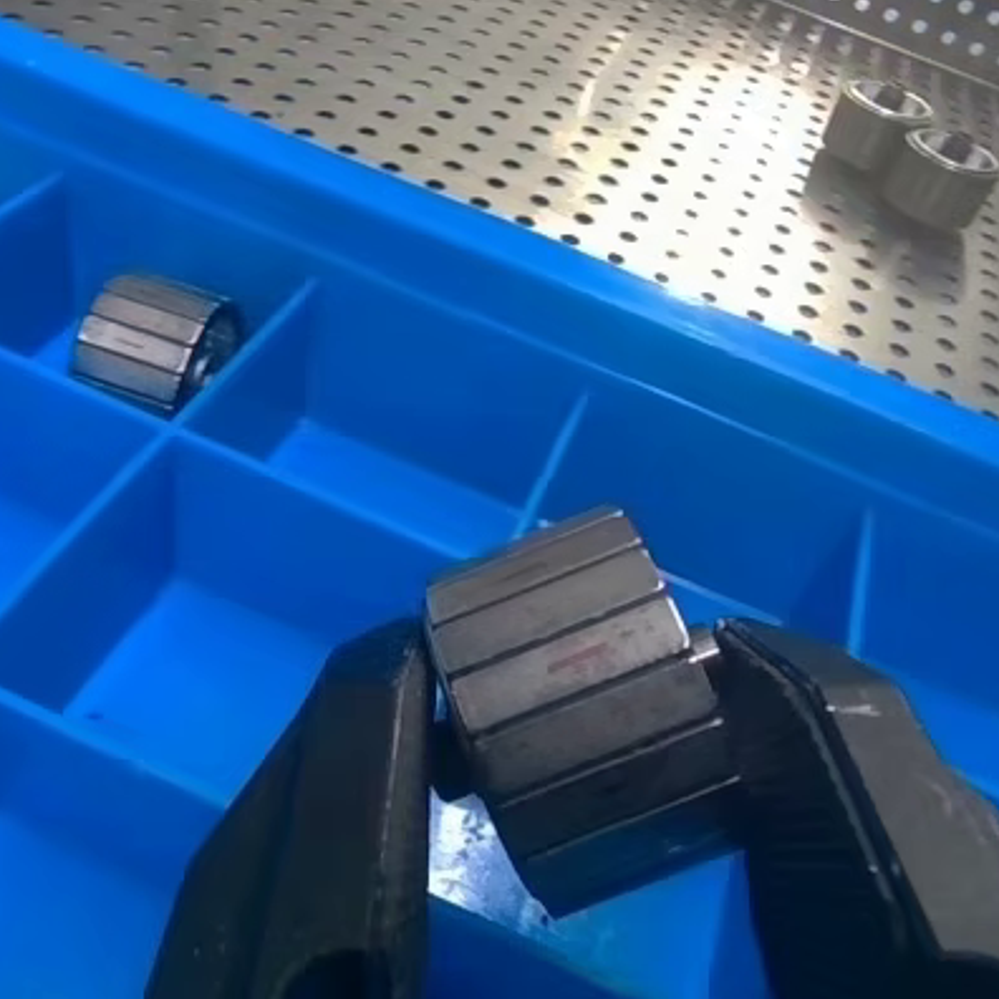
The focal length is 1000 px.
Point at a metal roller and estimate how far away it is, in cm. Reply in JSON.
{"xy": [939, 177], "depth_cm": 36.0}
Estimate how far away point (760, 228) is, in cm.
34.3
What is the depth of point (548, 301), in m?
0.17
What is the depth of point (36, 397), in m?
0.16
